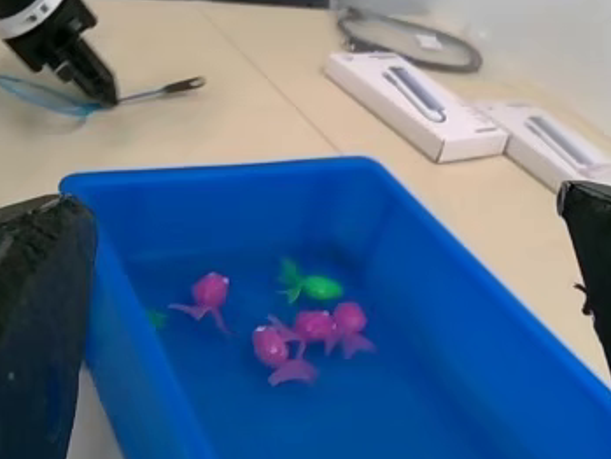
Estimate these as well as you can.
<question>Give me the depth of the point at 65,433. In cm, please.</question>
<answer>roughly 8 cm</answer>
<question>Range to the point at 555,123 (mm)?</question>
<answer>roughly 783 mm</answer>
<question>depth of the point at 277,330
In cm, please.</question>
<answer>roughly 37 cm</answer>
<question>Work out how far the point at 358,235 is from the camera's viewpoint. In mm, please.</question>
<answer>roughly 434 mm</answer>
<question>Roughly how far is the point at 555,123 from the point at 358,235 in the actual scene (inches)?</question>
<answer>roughly 18 in</answer>
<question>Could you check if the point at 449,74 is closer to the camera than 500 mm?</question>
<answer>no</answer>
